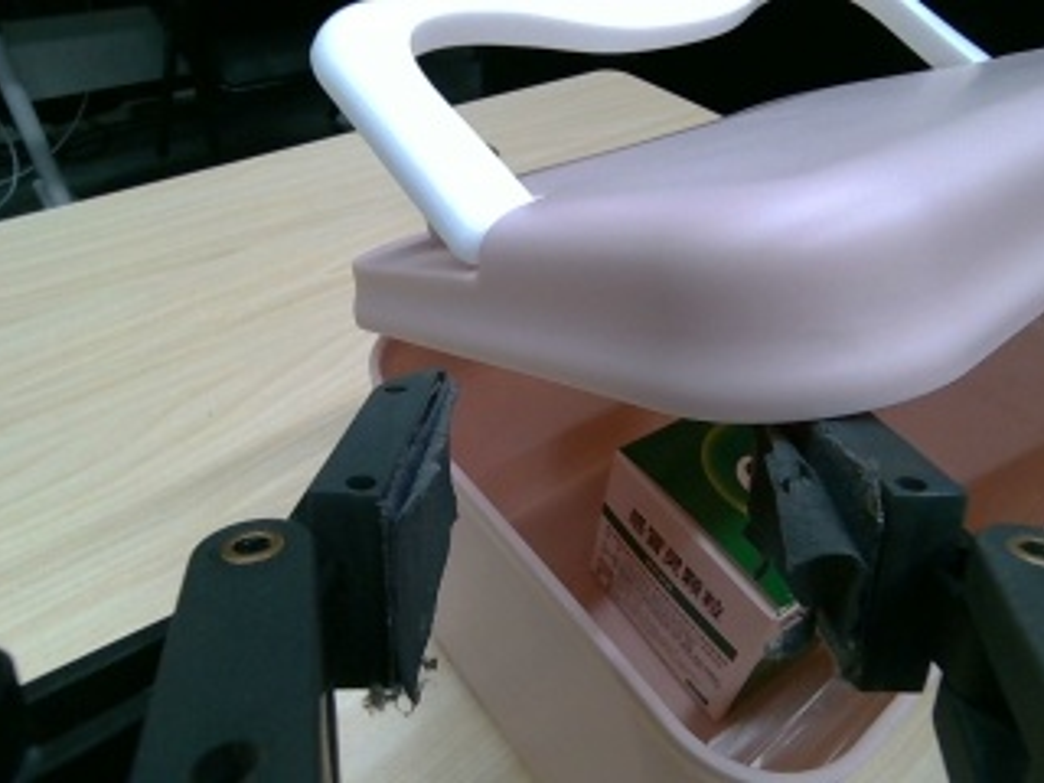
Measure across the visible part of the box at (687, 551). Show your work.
Physical size ≈ 9.2 cm
Endpoints: (652, 436), (733, 702)
Size in the image = √((733 - 652)² + (702 - 436)²) = 278 px
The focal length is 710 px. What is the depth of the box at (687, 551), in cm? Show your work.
Distance from the camera = focal length × physical size / size in the image = 710 × 9.2 / 278 = 23.5 cm
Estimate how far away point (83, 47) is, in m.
1.384
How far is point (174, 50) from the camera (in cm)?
118.0
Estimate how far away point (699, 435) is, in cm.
25.0
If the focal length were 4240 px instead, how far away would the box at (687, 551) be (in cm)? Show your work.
Distance from the camera = focal length × physical size / size in the image = 4240 × 9.2 / 278 = 140.3 cm
